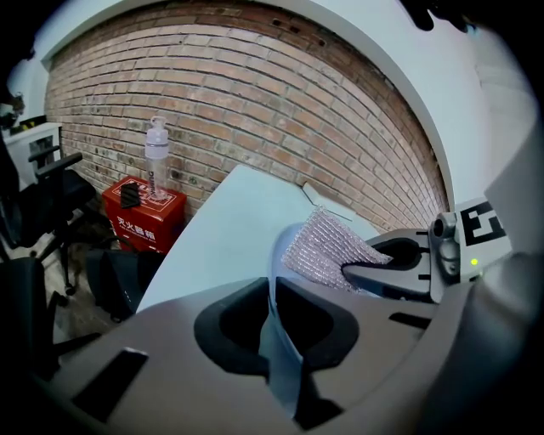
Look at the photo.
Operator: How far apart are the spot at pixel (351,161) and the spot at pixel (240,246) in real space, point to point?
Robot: 627 millimeters.
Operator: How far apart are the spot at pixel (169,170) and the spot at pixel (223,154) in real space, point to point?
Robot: 274 millimeters.
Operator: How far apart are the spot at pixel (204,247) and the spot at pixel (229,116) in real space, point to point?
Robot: 493 millimeters.
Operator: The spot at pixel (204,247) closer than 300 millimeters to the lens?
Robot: Yep.
